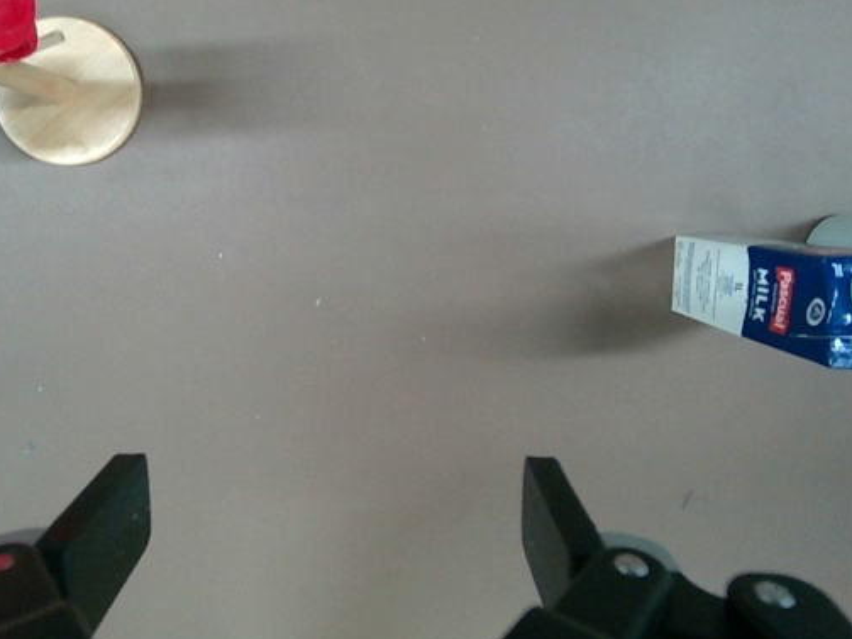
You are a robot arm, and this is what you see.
Prompt: Find the gripper displacement, left-right and up-down in the camera view, that aligns it with the milk @ (803, 302). Round it.
Response: right by 30 cm, then up by 0 cm

Prompt: Tell me the along-axis distance from the gripper's tips to the milk @ (803, 302). Round it.
Response: 28 cm

